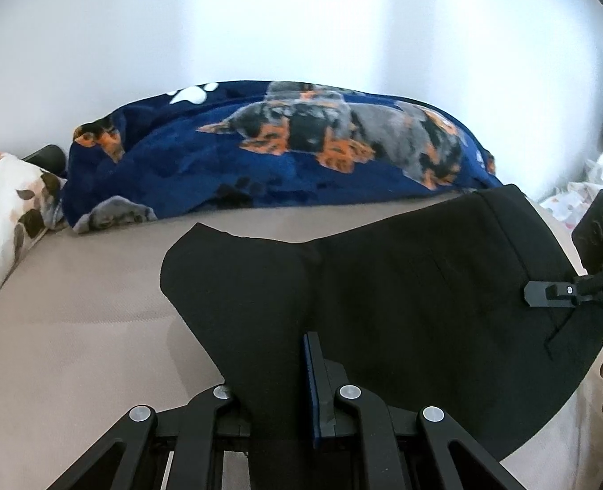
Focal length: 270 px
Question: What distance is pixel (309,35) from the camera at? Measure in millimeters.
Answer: 391 mm

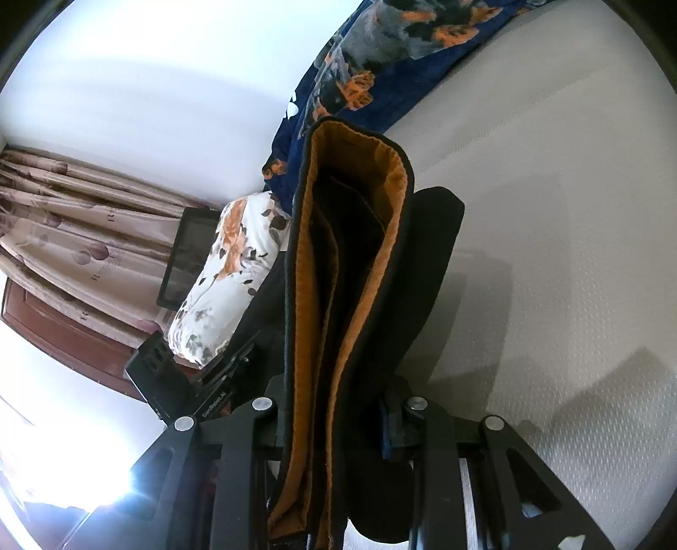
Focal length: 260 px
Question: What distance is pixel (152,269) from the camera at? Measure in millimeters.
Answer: 977 mm

